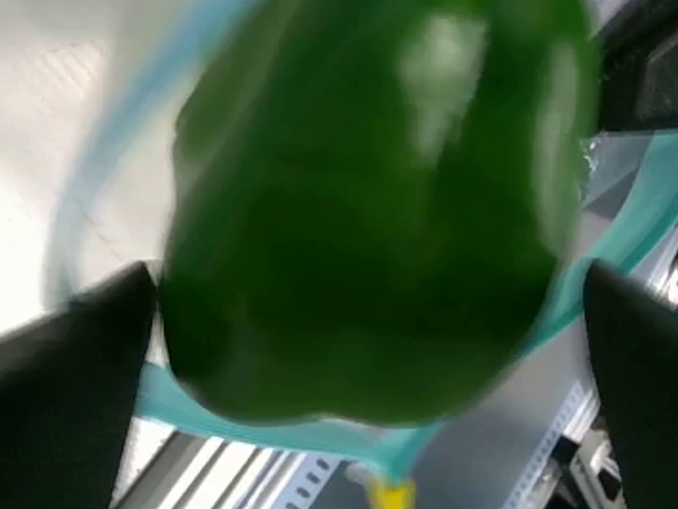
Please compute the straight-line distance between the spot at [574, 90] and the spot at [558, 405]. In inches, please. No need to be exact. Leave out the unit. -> 31
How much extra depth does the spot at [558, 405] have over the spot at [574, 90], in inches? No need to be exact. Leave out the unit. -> 29
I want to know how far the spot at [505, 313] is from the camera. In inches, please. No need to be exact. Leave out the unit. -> 5
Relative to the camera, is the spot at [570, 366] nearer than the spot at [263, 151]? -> Nope.
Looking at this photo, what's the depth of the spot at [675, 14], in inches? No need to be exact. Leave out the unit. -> 4
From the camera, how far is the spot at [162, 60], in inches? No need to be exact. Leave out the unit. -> 13
